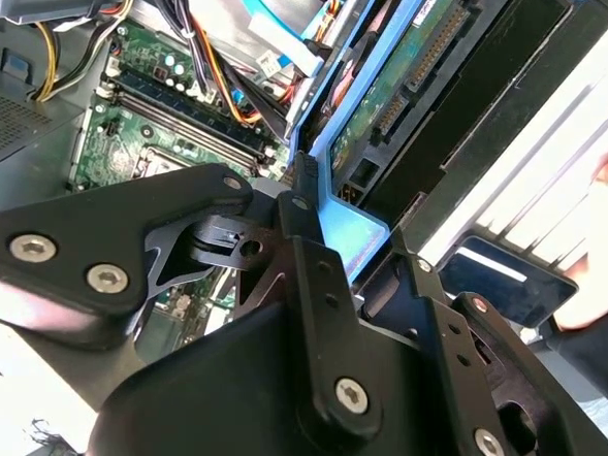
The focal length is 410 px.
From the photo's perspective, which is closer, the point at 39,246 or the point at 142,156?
the point at 39,246

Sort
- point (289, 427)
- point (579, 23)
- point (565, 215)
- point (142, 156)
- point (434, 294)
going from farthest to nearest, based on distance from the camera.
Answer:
point (565, 215) → point (142, 156) → point (579, 23) → point (434, 294) → point (289, 427)

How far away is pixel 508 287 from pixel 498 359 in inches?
15.87

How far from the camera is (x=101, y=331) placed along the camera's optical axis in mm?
64

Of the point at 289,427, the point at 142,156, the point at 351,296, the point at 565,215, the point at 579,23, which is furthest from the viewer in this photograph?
the point at 565,215

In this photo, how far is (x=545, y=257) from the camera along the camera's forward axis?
0.45 meters

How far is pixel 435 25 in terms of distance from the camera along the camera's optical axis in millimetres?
111

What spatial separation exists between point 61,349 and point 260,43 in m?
0.33

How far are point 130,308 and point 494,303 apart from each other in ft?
1.60

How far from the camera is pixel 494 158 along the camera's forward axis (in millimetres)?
209

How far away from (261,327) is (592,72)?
0.41 metres

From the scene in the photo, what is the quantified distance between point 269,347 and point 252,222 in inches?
1.61

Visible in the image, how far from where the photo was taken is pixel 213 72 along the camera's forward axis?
0.29m

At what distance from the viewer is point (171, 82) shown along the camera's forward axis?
33.7 centimetres

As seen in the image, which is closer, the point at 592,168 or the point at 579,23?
the point at 579,23

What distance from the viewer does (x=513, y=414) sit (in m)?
0.10

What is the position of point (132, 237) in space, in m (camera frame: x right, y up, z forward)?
(-0.032, -0.002, 0.076)

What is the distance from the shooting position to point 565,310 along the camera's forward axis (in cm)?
51.6

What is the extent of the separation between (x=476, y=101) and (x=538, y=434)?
85mm

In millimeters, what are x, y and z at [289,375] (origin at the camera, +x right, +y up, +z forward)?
(-2, -25, 68)

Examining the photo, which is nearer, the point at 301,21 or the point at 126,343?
the point at 126,343

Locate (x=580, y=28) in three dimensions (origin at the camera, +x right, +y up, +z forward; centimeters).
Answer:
(12.2, 8.8, 17.7)

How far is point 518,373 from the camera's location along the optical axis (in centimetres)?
9.8
